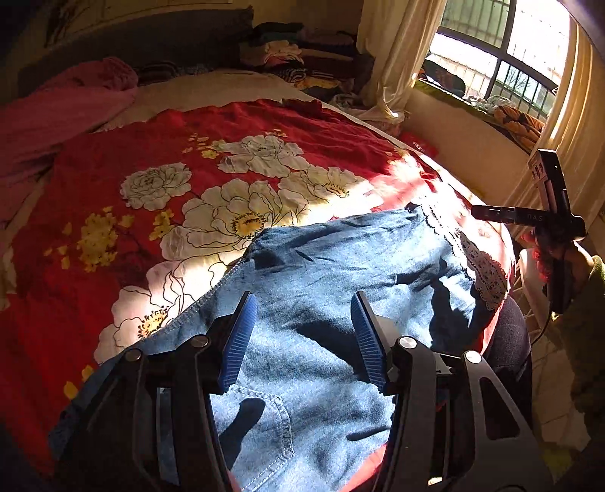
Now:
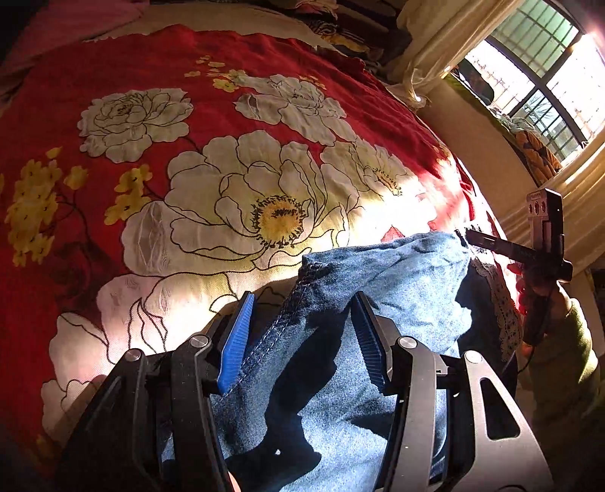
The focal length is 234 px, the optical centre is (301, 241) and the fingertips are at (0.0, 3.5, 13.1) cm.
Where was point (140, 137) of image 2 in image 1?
[163, 195]
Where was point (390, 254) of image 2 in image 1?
[315, 225]
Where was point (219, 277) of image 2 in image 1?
[214, 255]
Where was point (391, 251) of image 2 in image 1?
[317, 224]
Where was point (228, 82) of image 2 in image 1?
[212, 151]
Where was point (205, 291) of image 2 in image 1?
[206, 263]
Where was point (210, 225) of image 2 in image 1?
[208, 232]
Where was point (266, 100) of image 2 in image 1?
[238, 158]
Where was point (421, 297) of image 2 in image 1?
[358, 254]
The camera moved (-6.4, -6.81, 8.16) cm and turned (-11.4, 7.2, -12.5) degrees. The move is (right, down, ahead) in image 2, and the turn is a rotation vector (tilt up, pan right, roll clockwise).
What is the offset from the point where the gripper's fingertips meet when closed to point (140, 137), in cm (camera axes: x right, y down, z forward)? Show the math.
Match in image 1: (163, 195)
Lens distortion: too large to triangulate
Depth by eye ≈ 13.0 cm
Right of the camera ≈ -12.0 cm
Down from the camera ≈ -7.7 cm
Offset = (right, down, depth) − fingertips = (-12.0, -7.7, 13.0) − (0.0, 3.5, 13.1) = (-12.0, -11.2, -0.1) cm
Would the fingertips close on that exact spot? no
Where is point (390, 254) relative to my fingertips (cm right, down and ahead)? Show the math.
Match in image 1: (315, 225)
Lens distortion: small
Without the rotation = (315, 225) rotated by (11.4, -7.2, 12.5) degrees = (294, 178)
Disparity in x = 294 − 390 = -96 px
Pixels from centre = 294 − 301 = -7 px
Depth = (focal length × move right − pixels from centre × move ahead) ÷ disparity = (234 × (-6.4) − (-7) × 8.16) ÷ (-96) = (-1497.6 − (-57.12)) ÷ (-96) = -1440.48 ÷ (-96) = 15.0 cm
Right of the camera ≈ 6.0 cm
Down from the camera ≈ 0.9 cm
Offset = (right, down, depth) − fingertips = (6.0, 0.9, 15.0) − (0.0, 3.5, 13.1) = (6.0, -2.6, 1.9) cm
Would the fingertips close on that exact spot? no
